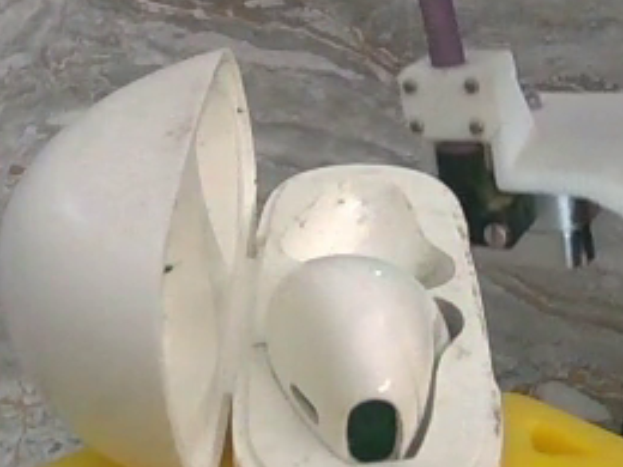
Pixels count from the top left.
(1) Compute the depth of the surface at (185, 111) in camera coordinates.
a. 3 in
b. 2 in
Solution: a.
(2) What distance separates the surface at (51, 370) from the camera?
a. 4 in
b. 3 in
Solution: b.
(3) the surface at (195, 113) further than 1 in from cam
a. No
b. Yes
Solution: b.
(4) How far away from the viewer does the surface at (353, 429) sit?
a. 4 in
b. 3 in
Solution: b.
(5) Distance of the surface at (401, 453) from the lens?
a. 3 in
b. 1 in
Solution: a.
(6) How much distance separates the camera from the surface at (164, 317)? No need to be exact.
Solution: 3 in
